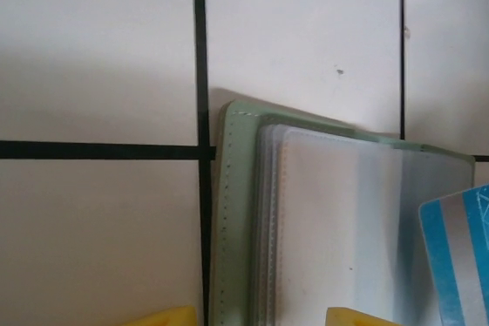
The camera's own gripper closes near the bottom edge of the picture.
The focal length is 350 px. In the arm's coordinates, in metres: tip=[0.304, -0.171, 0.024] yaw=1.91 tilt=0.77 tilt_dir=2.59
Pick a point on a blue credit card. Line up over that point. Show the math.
Blue credit card: pixel (479, 232)
Going straight down, the gripper lands at: (239, 312)
Gap right in the image ~ 0.082 m
Gap up in the image ~ 0.021 m
Image right, in the arm's axes = (cos(yaw), sin(yaw)) = (cos(1.91), sin(1.91)) = (-0.333, 0.943)
Image up, in the arm's axes = (-sin(yaw), cos(yaw)) = (-0.943, -0.333)
Move = gap right * image right + gap up * image up = 0.082 * (-0.333, 0.943) + 0.021 * (-0.943, -0.333) = (-0.047, 0.070) m
Goal = tip + move = (0.304, -0.171) + (-0.047, 0.070) = (0.257, -0.101) m
Distance to move = sqrt((-0.047)**2 + 0.070**2) = 0.084 m
Already lined up (within 0.02 m)? 0.084 >= 0.02, so no
